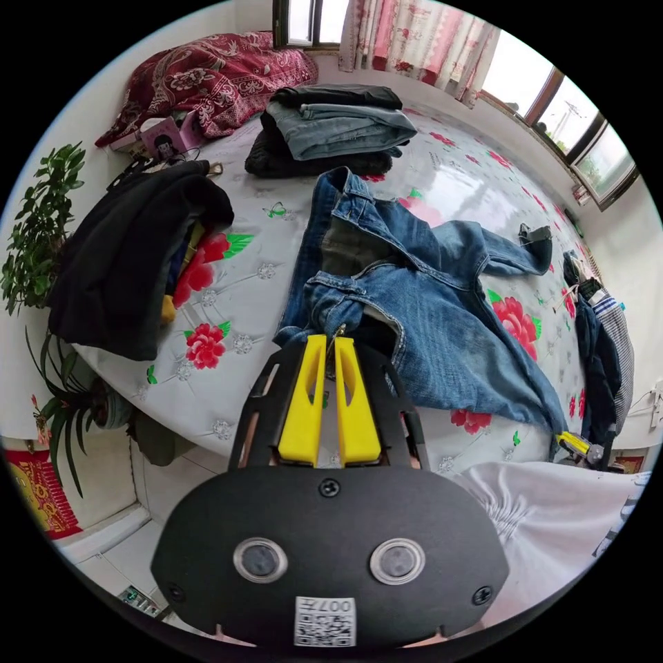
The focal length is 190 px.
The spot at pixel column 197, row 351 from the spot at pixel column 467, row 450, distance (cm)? 65.5 cm
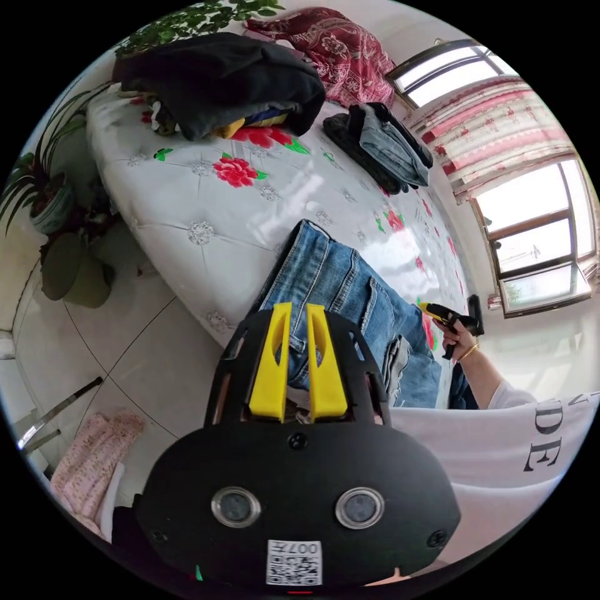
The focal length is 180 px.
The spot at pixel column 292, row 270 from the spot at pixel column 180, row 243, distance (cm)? 18.8 cm
